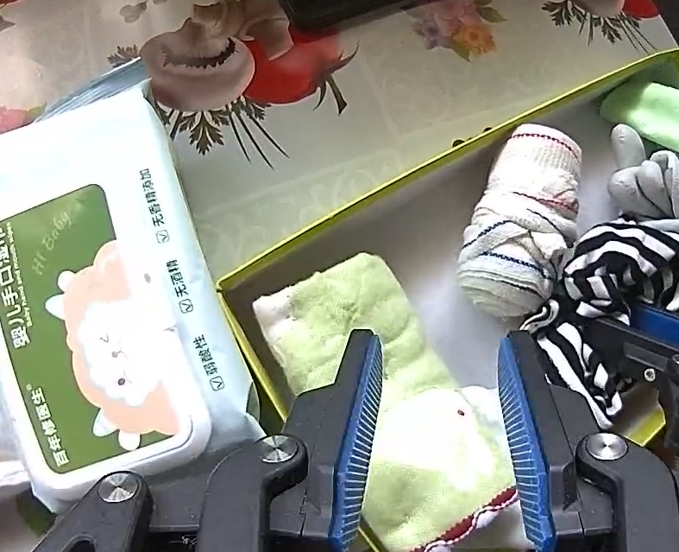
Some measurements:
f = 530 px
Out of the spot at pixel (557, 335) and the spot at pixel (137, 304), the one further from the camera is the spot at pixel (557, 335).
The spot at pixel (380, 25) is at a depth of 248mm.
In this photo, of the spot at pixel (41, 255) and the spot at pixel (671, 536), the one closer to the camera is the spot at pixel (671, 536).
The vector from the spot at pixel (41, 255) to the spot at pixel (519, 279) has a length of 169mm.
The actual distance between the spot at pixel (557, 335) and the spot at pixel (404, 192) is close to 85mm.
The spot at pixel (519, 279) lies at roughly 194mm from the camera.
